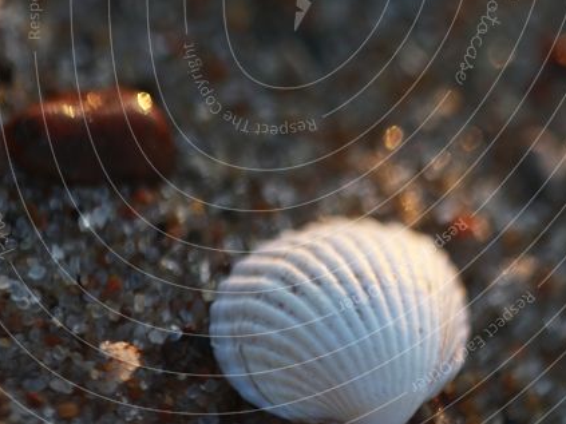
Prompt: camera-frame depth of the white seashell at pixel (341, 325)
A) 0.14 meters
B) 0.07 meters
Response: A

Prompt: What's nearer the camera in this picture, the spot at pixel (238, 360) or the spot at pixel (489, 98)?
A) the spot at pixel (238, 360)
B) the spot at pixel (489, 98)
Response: A

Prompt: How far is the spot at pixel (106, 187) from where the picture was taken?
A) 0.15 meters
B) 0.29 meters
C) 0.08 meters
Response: A

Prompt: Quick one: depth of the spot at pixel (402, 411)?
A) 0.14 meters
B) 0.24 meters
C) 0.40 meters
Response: A

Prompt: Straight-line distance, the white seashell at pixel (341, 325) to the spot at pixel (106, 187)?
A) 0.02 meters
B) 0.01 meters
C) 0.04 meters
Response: A

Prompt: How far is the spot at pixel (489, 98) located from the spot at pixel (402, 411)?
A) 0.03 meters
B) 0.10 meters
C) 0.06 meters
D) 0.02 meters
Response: A

